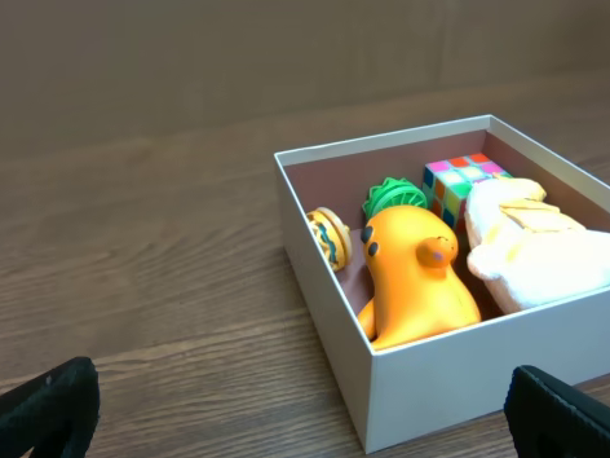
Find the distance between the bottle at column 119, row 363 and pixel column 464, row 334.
The camera can't see the bottle from here.
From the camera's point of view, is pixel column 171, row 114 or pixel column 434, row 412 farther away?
Pixel column 171, row 114 is further away.
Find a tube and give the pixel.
No tube in view, so I can't say.
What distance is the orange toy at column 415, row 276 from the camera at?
That's 9.8 in.
